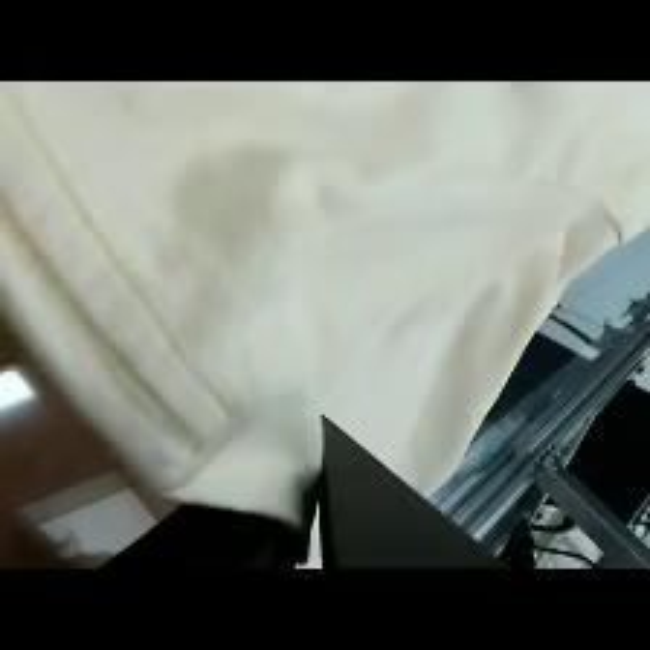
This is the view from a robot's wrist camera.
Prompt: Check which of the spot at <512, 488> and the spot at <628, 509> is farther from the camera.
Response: The spot at <628, 509>.

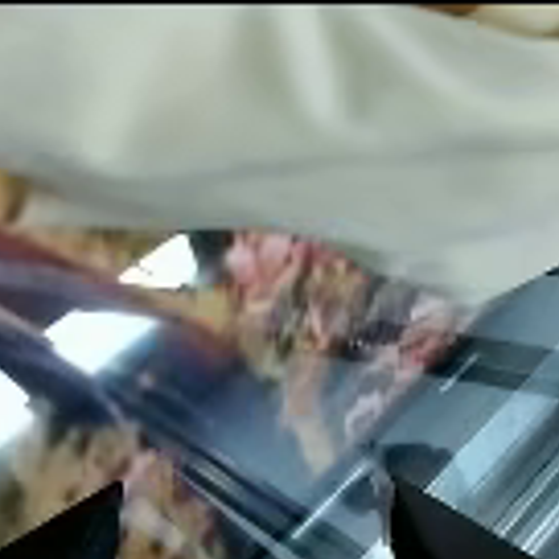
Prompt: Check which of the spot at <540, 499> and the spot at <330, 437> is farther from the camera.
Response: The spot at <540, 499>.

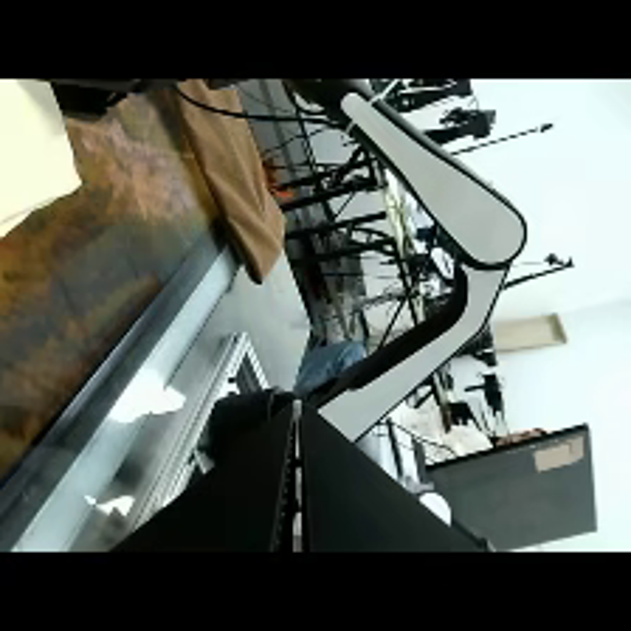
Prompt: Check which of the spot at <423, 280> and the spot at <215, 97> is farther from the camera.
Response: The spot at <423, 280>.

